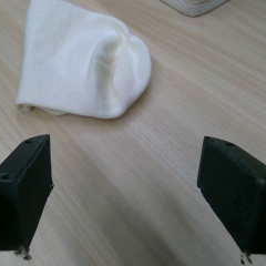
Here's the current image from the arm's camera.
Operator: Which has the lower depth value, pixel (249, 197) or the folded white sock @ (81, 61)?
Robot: Pixel (249, 197), by the look of it.
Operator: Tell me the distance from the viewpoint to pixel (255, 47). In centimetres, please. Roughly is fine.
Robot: About 18 cm.
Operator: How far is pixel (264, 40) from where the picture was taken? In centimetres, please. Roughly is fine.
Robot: Somewhere near 18 cm.
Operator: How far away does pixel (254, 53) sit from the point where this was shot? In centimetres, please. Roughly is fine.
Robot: Looks like 18 cm.
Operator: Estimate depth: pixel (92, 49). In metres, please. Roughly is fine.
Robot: I'd say 0.16 m.
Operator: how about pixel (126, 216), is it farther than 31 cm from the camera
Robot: No.
